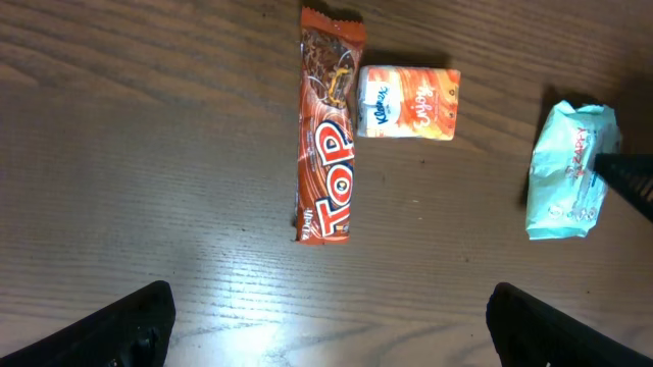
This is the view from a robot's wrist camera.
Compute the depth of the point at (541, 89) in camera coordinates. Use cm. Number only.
29.5
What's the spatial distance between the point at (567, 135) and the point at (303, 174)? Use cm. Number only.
23.8
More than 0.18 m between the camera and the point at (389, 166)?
yes
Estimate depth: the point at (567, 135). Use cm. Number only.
29.3
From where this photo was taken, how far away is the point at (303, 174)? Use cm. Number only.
25.9
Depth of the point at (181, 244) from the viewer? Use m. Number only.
0.267
